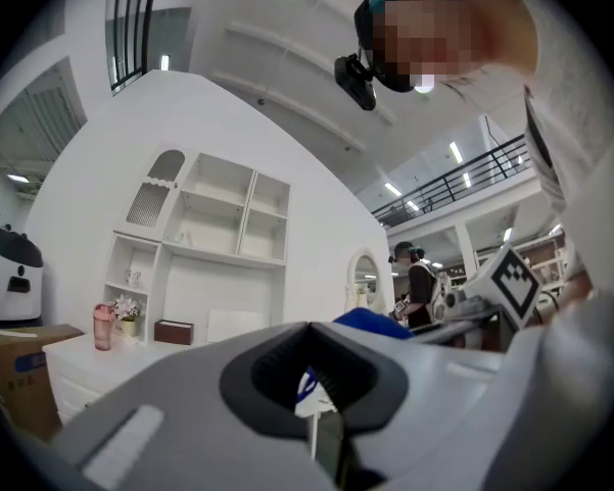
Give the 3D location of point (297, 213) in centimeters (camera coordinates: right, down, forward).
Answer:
(-8.1, -28.3, 135.5)

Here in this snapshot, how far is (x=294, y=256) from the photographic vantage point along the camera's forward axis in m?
1.219

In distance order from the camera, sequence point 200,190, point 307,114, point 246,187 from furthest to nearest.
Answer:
point 307,114
point 246,187
point 200,190

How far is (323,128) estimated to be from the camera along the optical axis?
4103mm

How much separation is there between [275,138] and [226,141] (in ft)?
1.886

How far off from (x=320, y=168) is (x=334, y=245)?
3.184 ft

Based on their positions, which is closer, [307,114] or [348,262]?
[348,262]

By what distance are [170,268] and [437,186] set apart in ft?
17.458

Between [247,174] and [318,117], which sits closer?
[247,174]

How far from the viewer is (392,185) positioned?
5354mm

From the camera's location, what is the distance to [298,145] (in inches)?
66.63

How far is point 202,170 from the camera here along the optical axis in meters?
0.938

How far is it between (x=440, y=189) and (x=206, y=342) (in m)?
5.303

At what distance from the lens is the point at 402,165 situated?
4583mm

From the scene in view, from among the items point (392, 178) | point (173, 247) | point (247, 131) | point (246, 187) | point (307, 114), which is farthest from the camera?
point (392, 178)

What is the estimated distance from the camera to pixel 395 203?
4172 mm

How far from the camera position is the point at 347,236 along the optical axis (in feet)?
5.471

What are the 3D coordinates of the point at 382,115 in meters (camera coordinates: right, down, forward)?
(2.300, -3.961, 3.622)

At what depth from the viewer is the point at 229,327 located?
83.2 centimetres

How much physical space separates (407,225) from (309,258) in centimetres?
347.3

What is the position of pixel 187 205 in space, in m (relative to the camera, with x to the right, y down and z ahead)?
(-0.779, -0.264, 0.843)

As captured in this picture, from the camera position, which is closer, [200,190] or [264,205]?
[200,190]

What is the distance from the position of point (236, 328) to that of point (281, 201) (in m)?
0.977
